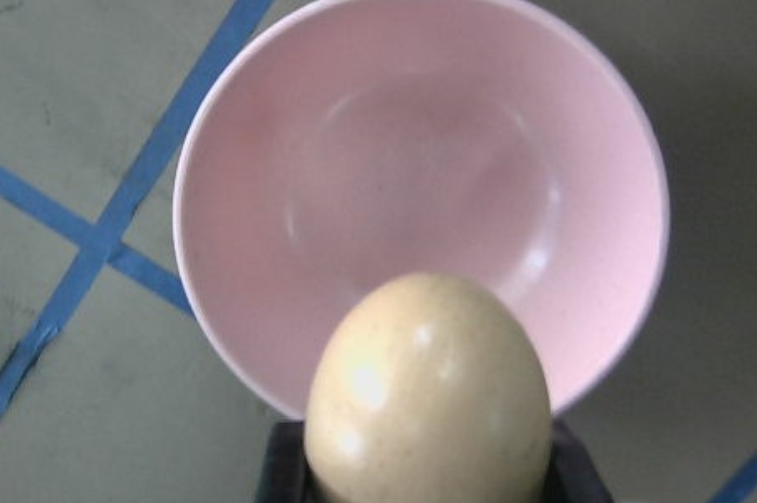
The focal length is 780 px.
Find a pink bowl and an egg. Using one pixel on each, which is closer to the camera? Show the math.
Pink bowl: pixel (415, 123), depth ≈ 25.2 cm
Egg: pixel (430, 411), depth ≈ 13.4 cm
Comparison: 13.4 < 25.2
Closer: egg
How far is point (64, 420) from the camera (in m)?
0.295
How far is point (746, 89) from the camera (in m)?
0.252
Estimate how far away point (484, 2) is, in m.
0.199
